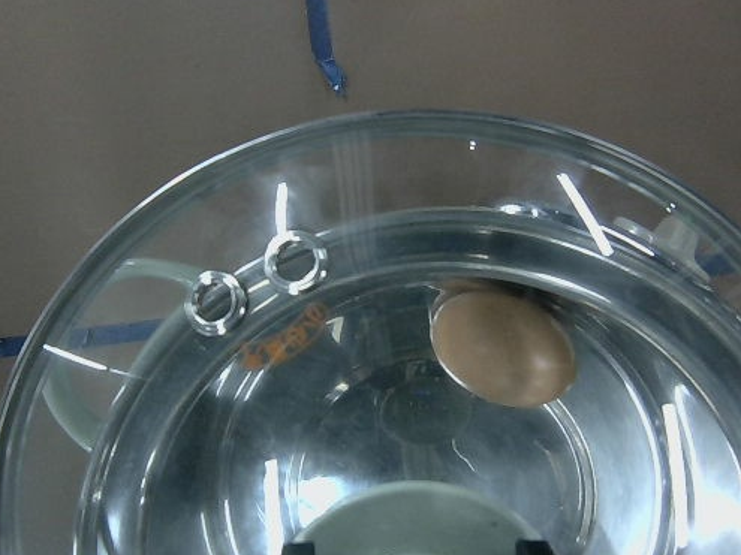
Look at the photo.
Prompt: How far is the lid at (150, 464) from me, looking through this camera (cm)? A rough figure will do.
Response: Depth: 23cm.

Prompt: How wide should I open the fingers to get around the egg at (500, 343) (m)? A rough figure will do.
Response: 0.04m or so.

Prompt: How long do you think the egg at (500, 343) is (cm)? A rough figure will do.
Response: I make the egg at (500, 343) about 6cm.

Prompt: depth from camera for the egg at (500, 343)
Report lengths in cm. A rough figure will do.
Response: 26cm from the camera.

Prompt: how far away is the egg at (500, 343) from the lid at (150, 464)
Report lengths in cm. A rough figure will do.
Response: My estimate is 13cm.

